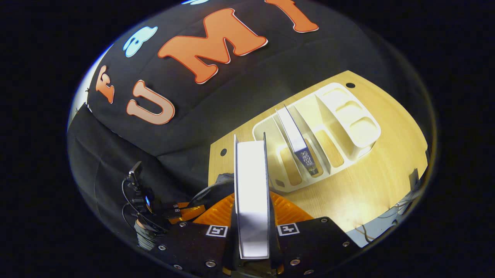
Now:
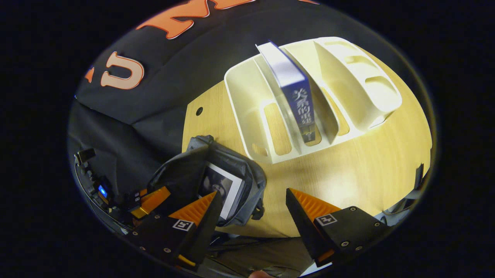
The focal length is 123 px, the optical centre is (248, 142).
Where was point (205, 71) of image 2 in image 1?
[228, 117]
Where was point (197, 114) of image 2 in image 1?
[221, 155]
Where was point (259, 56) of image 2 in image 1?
[276, 114]
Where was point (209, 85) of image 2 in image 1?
[231, 128]
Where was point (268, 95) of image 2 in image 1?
[282, 142]
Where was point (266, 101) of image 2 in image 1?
[281, 146]
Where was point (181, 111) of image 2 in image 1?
[205, 150]
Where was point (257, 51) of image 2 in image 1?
[270, 99]
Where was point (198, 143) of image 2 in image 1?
[226, 178]
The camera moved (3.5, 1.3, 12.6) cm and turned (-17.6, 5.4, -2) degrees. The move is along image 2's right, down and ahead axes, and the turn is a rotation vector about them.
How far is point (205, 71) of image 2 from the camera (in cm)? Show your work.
Same point in image 1: (228, 117)
Lens distortion: too large to triangulate
Depth ≈ 46.6 cm
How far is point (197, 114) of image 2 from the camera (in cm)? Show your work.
Same point in image 1: (221, 155)
Lens distortion: too large to triangulate
Depth ≈ 61.7 cm
